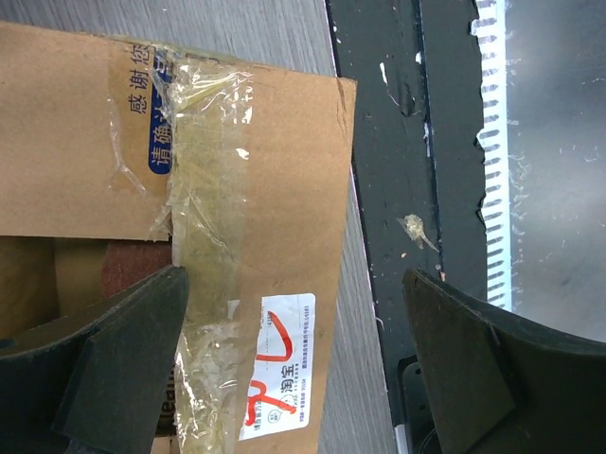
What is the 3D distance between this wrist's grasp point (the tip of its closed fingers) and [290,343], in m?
0.040

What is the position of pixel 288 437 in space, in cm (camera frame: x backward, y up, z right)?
(-18.5, -10.5, -0.8)

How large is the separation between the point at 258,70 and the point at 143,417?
0.394ft

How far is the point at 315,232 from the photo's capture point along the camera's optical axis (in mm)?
160

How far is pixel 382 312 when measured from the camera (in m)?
0.298

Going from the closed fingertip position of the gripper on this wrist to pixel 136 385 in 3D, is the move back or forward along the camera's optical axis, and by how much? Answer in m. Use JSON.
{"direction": "back", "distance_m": 0.048}

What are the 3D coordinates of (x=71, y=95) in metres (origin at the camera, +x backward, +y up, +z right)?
(-0.128, 0.047, -0.081)

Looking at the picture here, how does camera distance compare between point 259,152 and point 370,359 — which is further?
point 370,359

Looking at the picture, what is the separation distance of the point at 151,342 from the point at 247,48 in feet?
0.589

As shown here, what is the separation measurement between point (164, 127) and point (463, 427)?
13.5cm

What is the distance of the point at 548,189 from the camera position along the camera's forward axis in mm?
305

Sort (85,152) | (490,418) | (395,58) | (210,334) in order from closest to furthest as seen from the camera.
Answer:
(490,418) < (85,152) < (210,334) < (395,58)

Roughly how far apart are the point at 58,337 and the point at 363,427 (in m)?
0.311

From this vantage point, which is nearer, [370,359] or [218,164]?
[218,164]

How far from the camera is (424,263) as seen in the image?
294 millimetres

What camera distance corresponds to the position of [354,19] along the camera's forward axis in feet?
0.761

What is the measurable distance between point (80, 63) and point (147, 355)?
10.0cm

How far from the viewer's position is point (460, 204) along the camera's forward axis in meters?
0.287

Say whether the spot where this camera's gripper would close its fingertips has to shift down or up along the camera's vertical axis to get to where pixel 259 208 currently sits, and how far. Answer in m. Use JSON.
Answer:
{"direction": "up", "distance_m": 0.026}

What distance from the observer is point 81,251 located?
0.701ft

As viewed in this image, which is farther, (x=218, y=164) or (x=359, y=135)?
(x=359, y=135)

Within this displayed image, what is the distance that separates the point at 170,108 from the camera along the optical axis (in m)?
0.133

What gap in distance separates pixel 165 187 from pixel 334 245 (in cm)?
7.4

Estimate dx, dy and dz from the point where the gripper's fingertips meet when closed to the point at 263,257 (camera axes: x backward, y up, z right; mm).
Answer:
(-6, 6, -13)

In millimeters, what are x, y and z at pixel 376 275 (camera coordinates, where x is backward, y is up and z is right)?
(-287, -36, 56)

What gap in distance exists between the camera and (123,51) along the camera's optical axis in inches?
5.05

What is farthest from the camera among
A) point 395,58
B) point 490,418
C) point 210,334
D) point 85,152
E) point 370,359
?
point 370,359
